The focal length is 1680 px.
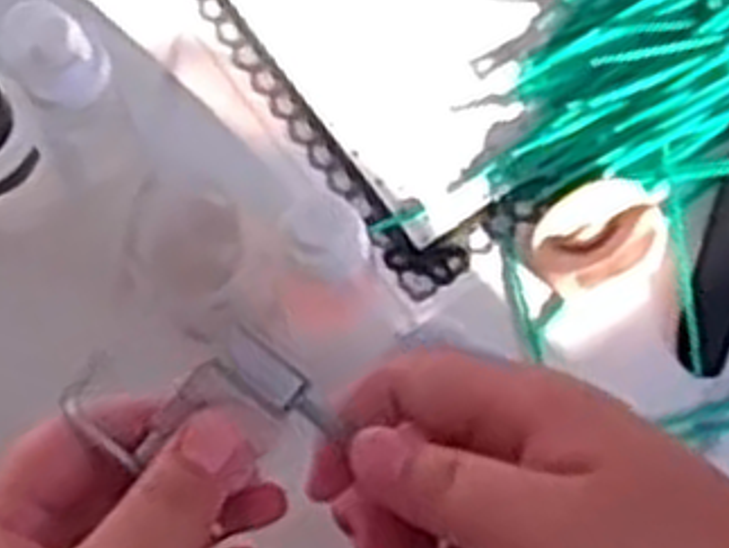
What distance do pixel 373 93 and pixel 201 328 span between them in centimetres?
13.3

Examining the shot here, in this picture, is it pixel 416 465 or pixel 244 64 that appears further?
pixel 244 64

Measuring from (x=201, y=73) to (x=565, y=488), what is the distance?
37.9cm

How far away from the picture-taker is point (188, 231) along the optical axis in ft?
2.068

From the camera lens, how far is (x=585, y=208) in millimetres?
722

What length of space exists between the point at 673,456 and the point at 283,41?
0.373 m

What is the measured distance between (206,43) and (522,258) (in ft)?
0.561

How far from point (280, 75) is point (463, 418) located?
13.17 inches

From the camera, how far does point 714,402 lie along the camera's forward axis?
0.714 m

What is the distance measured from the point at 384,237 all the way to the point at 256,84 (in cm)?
9.3

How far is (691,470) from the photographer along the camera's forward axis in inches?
16.98

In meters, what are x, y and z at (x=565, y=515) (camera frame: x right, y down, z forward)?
(0.049, 0.059, 0.414)

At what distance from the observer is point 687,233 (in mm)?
720

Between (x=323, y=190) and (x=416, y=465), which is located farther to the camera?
(x=323, y=190)

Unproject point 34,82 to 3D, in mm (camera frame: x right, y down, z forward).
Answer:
(-123, -72, 618)

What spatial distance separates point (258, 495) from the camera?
0.458 meters

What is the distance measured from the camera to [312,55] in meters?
0.755

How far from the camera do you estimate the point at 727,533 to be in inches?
16.35

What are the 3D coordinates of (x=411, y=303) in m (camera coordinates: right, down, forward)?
(0.020, 0.012, 0.719)

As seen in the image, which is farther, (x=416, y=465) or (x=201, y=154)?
(x=201, y=154)

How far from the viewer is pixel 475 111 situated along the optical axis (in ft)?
2.456
